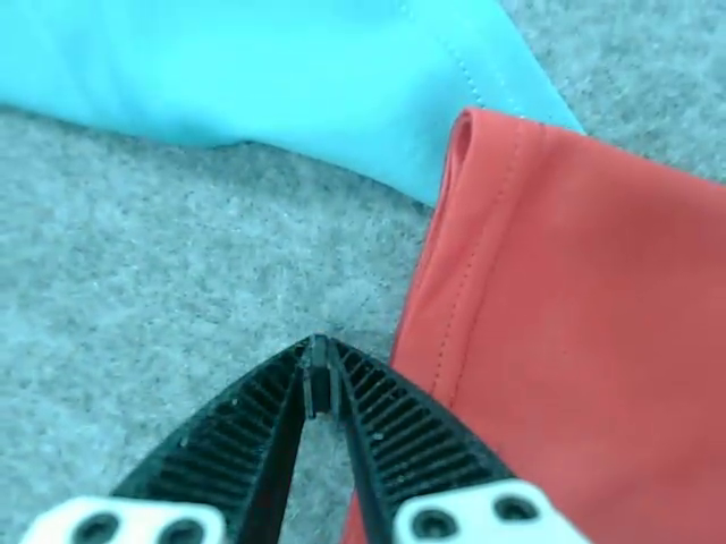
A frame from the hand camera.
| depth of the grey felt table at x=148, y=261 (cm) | 13 |
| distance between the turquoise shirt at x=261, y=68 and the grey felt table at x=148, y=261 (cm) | 5 |
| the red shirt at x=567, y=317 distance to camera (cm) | 12 |
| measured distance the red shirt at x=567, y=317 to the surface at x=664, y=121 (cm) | 5 |
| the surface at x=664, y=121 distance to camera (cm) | 13 |
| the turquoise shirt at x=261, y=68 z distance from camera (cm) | 11 |
